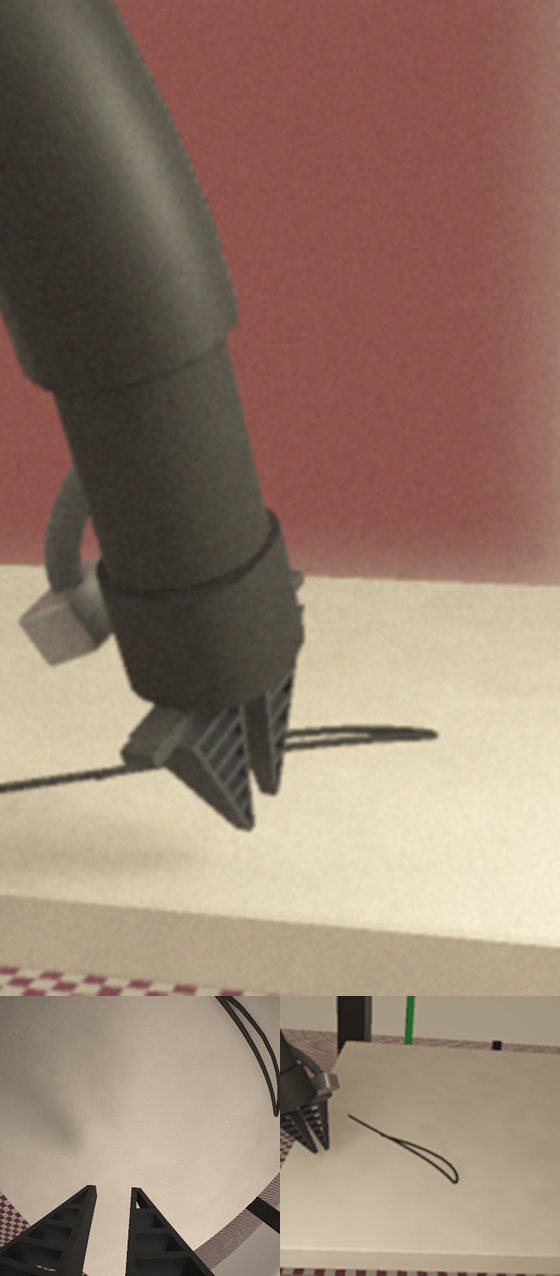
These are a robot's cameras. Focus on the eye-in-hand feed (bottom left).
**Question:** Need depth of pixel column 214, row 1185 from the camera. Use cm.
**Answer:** About 15.9 centimetres.

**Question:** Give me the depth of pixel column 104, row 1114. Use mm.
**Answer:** About 89 millimetres.

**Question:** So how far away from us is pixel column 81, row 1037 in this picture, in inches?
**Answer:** About 2.8 inches.

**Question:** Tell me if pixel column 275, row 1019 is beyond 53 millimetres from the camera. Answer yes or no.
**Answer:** Yes.

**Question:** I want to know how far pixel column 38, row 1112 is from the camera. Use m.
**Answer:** About 0.074 metres.

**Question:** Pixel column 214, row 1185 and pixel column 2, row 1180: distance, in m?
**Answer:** About 0.160 metres.

